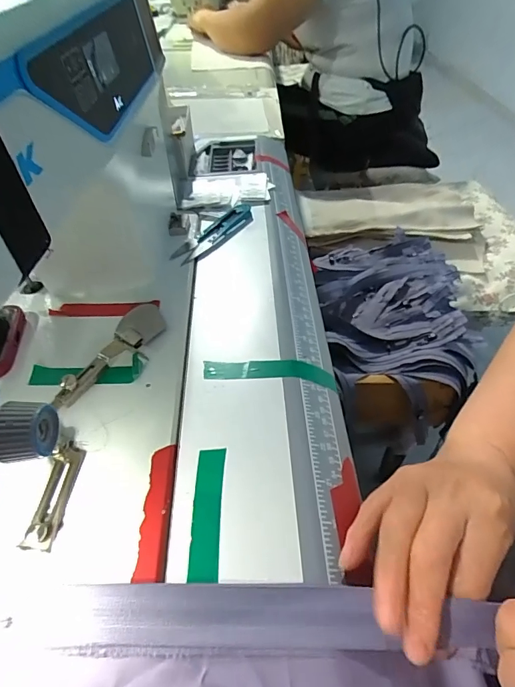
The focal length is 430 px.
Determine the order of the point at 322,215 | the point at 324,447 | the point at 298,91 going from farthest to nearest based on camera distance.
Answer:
the point at 298,91
the point at 322,215
the point at 324,447

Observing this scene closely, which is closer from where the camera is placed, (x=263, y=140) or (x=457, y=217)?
(x=263, y=140)

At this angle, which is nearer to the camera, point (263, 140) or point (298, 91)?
point (263, 140)

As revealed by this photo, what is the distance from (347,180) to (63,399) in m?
1.231

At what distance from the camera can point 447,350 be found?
625 mm

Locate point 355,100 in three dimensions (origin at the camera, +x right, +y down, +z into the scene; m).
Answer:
(0.269, -0.671, 1.151)

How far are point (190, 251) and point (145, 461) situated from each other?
238 millimetres

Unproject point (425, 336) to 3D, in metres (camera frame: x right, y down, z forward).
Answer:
(0.260, -0.012, 0.652)

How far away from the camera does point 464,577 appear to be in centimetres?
20.8

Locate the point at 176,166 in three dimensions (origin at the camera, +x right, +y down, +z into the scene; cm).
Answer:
(-10.3, -22.4, 53.4)

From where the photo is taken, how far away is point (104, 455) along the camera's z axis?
282mm

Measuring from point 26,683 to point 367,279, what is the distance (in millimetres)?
668

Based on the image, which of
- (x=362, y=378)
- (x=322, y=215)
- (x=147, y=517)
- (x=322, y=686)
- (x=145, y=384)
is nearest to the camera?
(x=322, y=686)

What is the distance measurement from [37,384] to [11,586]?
144mm

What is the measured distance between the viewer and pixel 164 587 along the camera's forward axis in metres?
0.224

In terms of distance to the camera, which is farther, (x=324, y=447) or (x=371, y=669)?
(x=324, y=447)

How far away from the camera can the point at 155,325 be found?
358 mm

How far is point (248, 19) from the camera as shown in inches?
37.13

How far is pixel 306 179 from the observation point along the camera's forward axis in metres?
2.054

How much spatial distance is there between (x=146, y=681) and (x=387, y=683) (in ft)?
0.370

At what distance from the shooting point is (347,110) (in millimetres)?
1159

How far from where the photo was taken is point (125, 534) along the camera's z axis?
0.246 meters

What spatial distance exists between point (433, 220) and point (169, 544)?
0.910 metres
